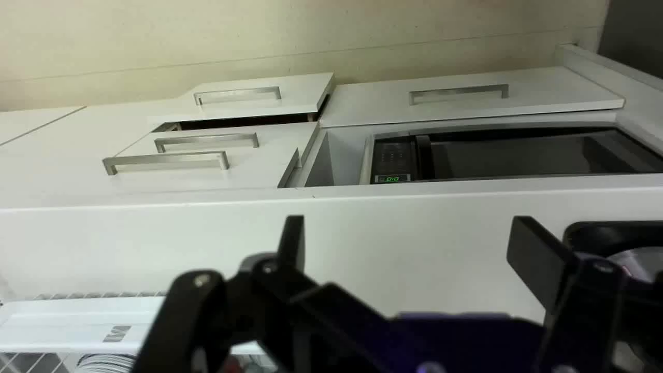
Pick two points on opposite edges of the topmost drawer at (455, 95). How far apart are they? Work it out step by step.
Actual size ≈ 71.5 cm
Edge pixels: (327, 104), (600, 86)
Size in pixels = sqrt((600 - 327)^2 + (104 - 86)^2) = 274 px
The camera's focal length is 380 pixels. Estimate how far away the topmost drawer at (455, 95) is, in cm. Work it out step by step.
Depth = focal length * actual size / size in pixels = 380 * 71.5 / 274 = 99.2 cm
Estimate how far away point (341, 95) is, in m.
1.190
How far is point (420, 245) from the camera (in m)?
0.587
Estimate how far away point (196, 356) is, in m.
0.082
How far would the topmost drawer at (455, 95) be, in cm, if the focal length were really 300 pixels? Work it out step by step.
Depth = focal length * actual size / size in pixels = 300 * 71.5 / 274 = 78.3 cm
